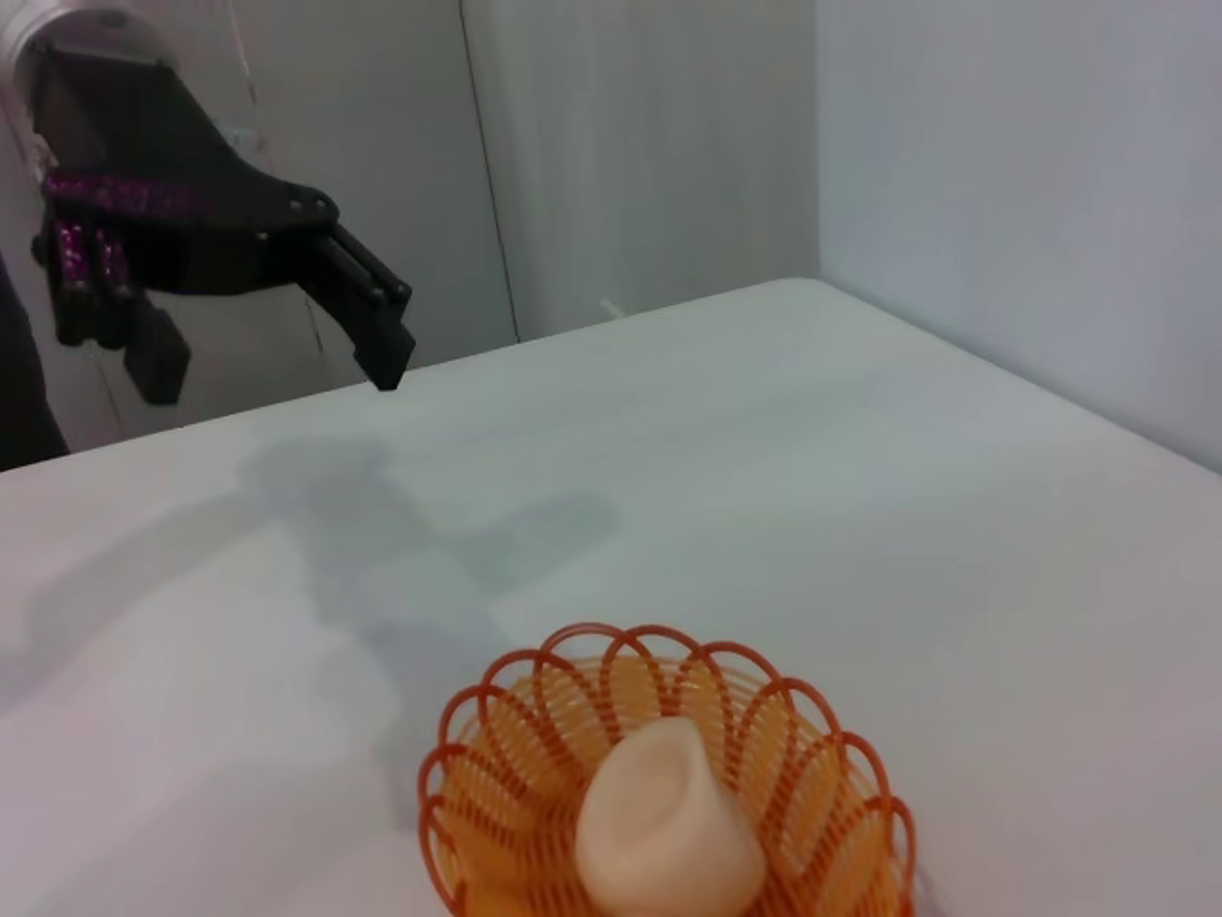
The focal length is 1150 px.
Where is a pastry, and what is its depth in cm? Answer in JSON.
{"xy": [669, 837], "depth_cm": 34.5}
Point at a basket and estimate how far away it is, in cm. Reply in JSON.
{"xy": [503, 768], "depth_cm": 39.6}
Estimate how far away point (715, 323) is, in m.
0.832
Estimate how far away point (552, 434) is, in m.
0.697
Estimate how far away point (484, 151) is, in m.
1.730
